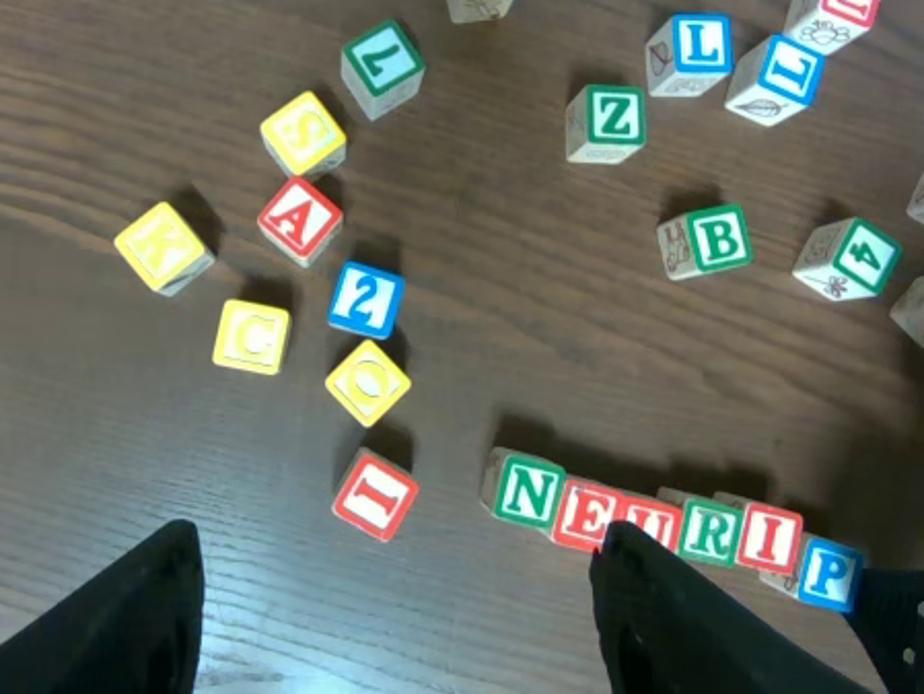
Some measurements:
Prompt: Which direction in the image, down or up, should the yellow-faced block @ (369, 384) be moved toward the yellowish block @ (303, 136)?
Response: up

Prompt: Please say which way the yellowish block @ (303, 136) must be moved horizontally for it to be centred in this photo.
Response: right

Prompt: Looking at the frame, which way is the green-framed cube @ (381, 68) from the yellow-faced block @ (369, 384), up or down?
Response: up

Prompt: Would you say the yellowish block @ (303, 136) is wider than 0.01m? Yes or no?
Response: yes

